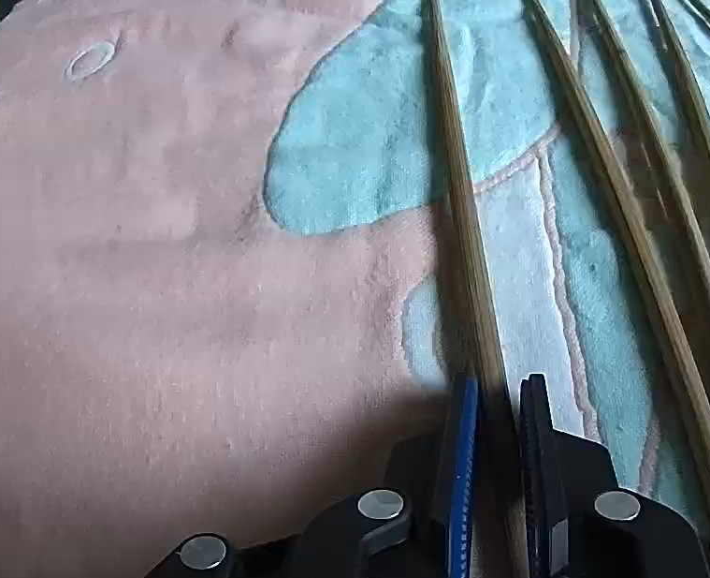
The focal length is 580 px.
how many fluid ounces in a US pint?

A US pint is 16 US fluid ounces.

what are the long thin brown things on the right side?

They look like thin wooden sticks or rods.

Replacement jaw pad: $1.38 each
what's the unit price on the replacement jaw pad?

$1.38 each

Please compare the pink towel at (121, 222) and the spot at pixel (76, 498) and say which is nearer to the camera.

the spot at pixel (76, 498)

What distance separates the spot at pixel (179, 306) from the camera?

about 0.152 m

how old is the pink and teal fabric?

Can't tell its age from a photo.

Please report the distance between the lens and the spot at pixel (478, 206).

about 0.159 m

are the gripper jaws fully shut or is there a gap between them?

There's a gap between the jaws, so they aren't fully shut.

